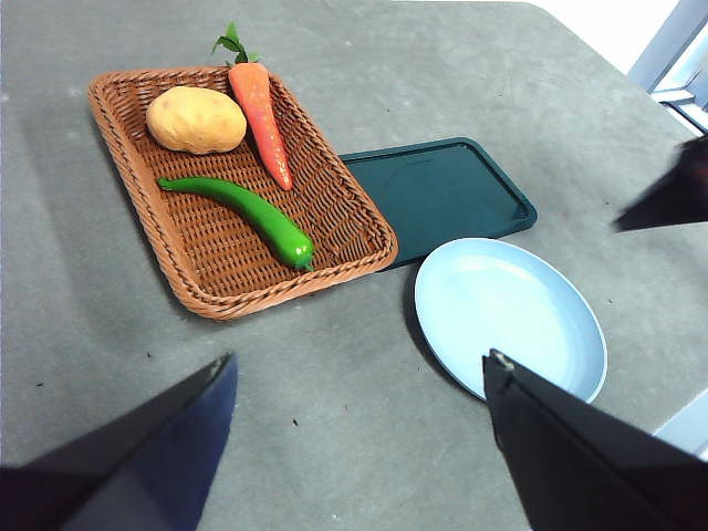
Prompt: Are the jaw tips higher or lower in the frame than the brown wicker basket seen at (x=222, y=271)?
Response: lower

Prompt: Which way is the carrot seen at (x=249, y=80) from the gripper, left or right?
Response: left

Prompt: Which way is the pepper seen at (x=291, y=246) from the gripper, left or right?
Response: left

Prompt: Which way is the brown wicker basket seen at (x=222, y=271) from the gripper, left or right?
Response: left

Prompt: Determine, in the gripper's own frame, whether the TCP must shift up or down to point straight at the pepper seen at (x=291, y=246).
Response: down

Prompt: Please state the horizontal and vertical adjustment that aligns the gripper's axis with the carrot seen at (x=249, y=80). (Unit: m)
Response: left by 0.112 m; up by 0.070 m

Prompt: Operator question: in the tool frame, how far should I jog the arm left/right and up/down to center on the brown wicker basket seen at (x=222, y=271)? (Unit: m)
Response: left by 0.119 m; down by 0.083 m

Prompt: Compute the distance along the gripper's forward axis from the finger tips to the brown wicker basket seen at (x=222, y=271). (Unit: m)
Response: approx. 0.286 m

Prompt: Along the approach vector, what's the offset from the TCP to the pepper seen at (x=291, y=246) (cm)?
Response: approx. 29.6 cm

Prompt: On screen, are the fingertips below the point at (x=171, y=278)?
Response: yes

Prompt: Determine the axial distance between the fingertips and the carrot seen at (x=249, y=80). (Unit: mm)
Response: approx. 420 mm

